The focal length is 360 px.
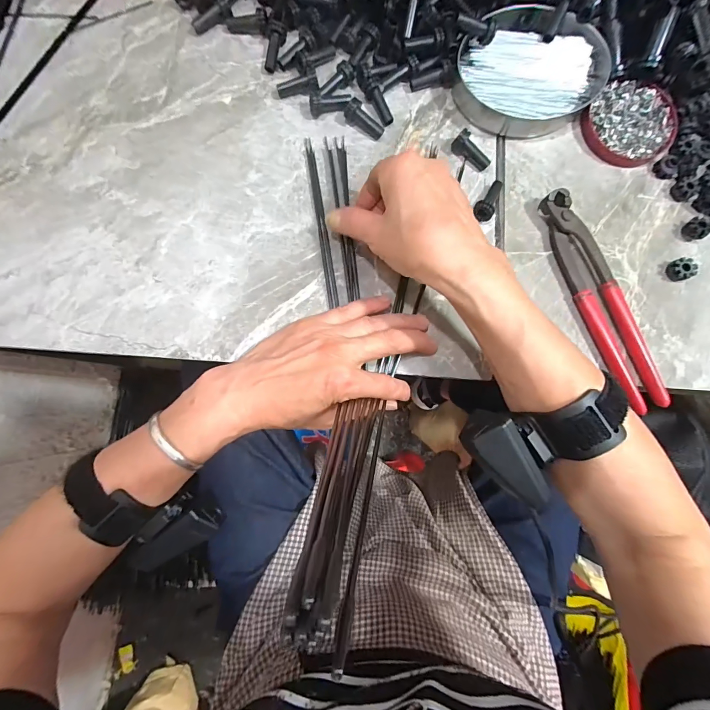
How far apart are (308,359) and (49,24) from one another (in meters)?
0.400

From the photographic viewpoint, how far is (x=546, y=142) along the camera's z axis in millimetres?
335

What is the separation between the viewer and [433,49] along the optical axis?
1.050ft

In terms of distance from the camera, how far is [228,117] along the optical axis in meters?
0.324

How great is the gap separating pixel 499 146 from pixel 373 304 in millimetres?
200

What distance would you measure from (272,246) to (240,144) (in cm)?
10.0

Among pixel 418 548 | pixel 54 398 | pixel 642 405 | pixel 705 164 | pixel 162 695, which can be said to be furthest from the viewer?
pixel 162 695

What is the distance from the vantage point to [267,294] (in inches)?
12.06

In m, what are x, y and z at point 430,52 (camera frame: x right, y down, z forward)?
(0.068, -0.274, 0.322)

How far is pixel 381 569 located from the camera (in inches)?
16.51

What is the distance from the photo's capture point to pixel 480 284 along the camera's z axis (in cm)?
21.6

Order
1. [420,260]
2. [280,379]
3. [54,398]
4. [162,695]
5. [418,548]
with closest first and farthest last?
[420,260]
[280,379]
[418,548]
[54,398]
[162,695]

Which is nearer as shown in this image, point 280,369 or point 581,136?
point 280,369

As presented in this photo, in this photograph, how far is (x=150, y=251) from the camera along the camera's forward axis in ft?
1.002

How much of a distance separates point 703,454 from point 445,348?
43.8cm

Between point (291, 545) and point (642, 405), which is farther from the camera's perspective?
point (291, 545)

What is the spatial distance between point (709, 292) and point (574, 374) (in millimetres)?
217

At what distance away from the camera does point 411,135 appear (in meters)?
0.330

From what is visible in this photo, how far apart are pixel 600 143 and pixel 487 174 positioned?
10.8 cm

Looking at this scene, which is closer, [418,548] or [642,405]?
[642,405]

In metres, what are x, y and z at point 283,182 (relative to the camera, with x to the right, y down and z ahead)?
(-0.064, -0.155, 0.319)

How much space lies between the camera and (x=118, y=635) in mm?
893

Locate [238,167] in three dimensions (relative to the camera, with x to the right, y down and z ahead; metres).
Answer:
(-0.104, -0.167, 0.318)
